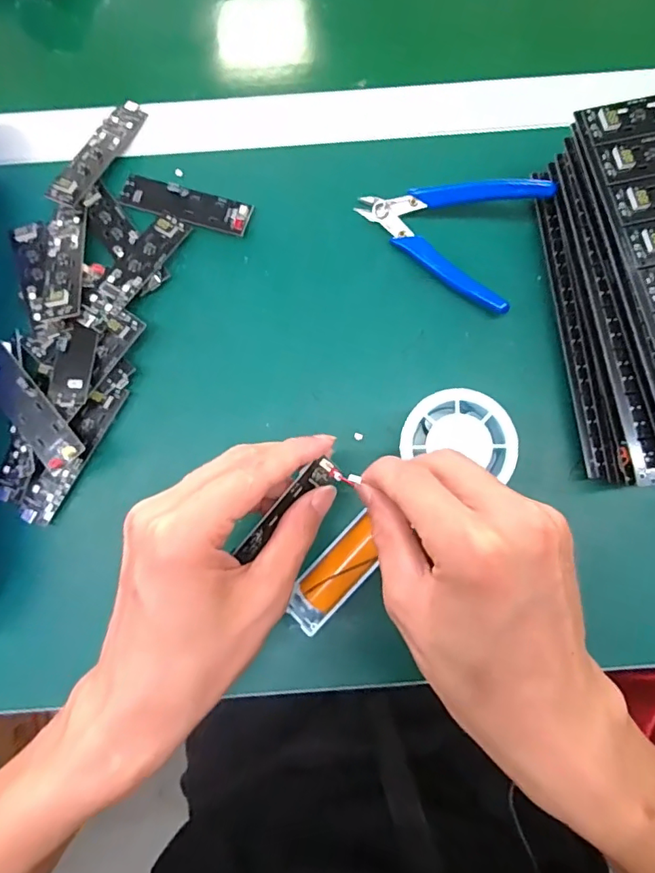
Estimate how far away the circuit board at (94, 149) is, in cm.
34.9
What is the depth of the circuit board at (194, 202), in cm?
34.2
